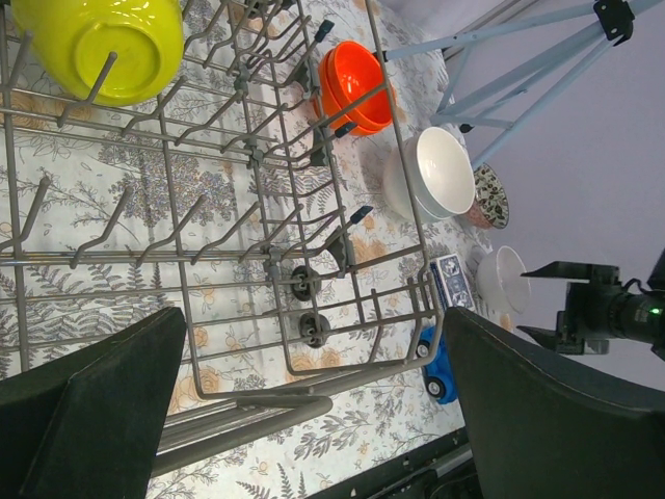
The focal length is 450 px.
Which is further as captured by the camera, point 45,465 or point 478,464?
point 478,464

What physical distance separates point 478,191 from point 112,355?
0.77 m

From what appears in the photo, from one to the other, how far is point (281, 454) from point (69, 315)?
0.709 ft

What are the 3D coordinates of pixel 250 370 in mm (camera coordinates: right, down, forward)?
(-74, 110, 401)

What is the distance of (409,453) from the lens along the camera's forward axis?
52.2 centimetres

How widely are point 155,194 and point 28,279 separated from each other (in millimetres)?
121

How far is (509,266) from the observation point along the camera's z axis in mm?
746

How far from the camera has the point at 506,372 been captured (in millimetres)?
100

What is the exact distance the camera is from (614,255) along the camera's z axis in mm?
720

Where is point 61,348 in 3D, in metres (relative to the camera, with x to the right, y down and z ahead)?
(-0.188, 0.069, 0.302)

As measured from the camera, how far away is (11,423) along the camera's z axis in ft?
0.21

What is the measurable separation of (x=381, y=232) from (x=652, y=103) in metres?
0.47

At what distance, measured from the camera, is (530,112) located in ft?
2.02

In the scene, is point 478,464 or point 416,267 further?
point 416,267

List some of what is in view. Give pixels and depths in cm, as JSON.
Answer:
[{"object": "yellow-green bowl", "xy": [103, 42], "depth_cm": 28.5}]

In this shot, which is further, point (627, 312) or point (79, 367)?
point (627, 312)

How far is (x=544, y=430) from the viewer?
8.4 centimetres

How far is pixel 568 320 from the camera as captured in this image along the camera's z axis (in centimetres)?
57.2
